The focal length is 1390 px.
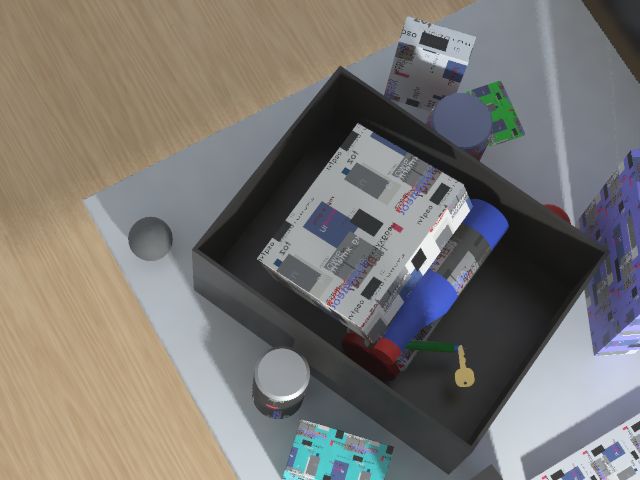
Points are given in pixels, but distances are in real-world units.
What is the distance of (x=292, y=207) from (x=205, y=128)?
39.61 inches

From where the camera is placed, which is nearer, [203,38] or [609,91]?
[609,91]

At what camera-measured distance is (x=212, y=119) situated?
2815mm

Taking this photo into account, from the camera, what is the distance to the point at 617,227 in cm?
167.6

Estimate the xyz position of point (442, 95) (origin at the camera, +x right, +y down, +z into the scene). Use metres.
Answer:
(0.162, -0.191, 1.841)

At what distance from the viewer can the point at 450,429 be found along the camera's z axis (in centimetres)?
175.9

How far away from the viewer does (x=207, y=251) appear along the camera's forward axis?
5.559 ft

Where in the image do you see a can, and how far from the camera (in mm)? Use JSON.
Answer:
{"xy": [280, 382], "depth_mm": 1641}

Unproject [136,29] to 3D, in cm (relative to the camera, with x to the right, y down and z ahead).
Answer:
(-37.7, -43.3, 286.5)

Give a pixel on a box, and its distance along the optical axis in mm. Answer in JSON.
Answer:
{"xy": [366, 232], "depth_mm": 1635}

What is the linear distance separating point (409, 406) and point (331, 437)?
0.402ft

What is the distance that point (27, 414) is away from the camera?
2.602 metres

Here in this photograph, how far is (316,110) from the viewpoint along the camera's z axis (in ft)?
5.716

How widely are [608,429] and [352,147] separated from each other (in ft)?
1.613

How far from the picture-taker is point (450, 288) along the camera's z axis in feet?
5.468

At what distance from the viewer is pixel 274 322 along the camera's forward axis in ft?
5.476

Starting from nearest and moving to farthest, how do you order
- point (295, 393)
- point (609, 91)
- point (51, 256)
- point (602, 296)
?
point (295, 393) → point (602, 296) → point (609, 91) → point (51, 256)

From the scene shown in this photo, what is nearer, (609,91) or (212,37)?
(609,91)

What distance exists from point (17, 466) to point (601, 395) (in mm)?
1226
